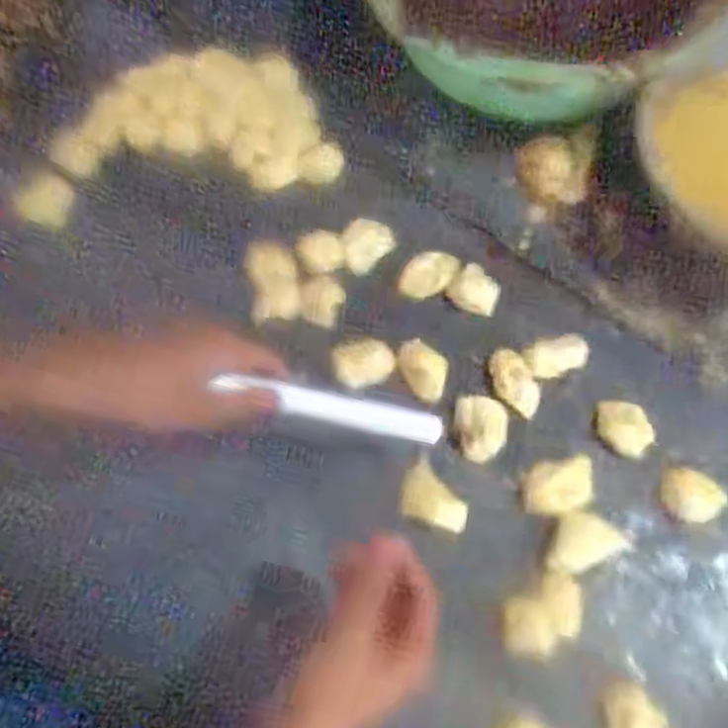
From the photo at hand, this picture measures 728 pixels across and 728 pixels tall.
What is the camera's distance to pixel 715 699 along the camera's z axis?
1.835 ft

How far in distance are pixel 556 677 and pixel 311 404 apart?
272 mm

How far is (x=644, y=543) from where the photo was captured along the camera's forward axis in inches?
23.12

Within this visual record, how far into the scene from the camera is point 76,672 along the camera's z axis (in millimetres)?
441

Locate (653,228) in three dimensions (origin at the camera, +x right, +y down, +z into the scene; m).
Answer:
(0.249, -0.116, 0.652)

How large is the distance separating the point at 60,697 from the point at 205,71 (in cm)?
62.5

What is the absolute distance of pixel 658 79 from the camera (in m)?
0.674

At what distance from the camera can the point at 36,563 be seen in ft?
1.503

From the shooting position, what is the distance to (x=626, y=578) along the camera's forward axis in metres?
0.576

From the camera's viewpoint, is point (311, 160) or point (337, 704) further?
point (311, 160)

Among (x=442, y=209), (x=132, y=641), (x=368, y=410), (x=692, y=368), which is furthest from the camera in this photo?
(x=442, y=209)

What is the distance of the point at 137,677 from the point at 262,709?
7.6 cm

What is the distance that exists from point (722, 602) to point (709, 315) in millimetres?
239

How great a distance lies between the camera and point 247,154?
2.596 feet

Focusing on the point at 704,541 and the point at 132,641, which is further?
the point at 704,541

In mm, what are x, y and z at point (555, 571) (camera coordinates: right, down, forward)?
(148, 160, 585)

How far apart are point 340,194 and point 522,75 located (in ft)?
0.719

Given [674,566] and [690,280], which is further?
[690,280]

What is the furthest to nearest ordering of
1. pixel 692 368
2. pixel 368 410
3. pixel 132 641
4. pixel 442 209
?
pixel 442 209, pixel 692 368, pixel 368 410, pixel 132 641

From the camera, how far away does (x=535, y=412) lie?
0.646m

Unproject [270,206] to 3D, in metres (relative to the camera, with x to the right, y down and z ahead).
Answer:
(-0.097, -0.163, 0.783)

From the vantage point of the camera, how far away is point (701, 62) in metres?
0.665

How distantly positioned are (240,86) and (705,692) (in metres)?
0.699
